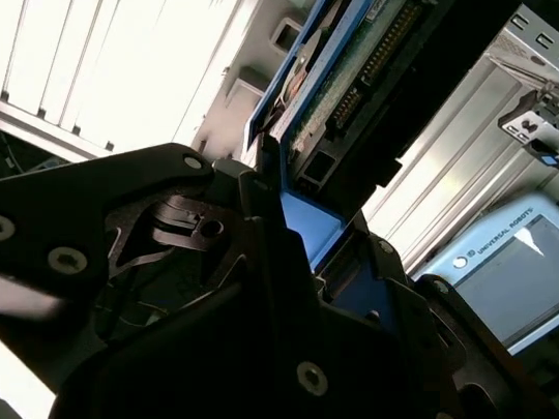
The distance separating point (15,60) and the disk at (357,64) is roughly 433 millimeters.
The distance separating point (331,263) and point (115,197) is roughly 76 millimeters.
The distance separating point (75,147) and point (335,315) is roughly 464 millimeters.
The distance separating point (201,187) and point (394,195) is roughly 435 millimeters.
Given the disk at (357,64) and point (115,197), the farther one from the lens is the disk at (357,64).
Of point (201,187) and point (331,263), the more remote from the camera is point (331,263).
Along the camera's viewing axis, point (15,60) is 417 millimeters out.
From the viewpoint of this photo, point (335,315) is 89 millimeters away.
